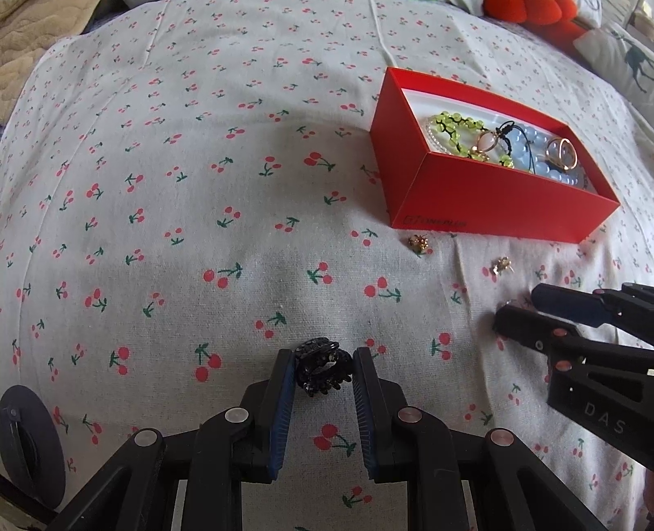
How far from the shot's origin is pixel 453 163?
0.123 m

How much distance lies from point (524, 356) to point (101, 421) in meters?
0.230

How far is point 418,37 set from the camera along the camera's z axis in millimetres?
295

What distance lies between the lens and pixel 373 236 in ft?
0.522

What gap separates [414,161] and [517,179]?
0.192ft

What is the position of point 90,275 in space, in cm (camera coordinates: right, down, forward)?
(-14.0, 0.0, 13.7)

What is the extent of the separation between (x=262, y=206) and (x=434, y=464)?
14.5 centimetres

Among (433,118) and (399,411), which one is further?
(433,118)

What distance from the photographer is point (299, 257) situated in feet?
0.489

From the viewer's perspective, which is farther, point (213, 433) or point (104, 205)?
point (104, 205)

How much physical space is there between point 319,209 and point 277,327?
0.069m

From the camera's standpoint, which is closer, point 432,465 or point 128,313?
point 432,465

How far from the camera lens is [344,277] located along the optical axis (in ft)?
0.486

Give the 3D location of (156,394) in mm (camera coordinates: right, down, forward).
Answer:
(-79, 56, 115)

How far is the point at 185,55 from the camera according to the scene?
0.248m

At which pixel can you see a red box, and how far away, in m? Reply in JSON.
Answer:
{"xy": [482, 200], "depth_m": 0.145}

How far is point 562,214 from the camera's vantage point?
6.00 inches

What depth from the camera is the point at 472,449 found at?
0.214 feet
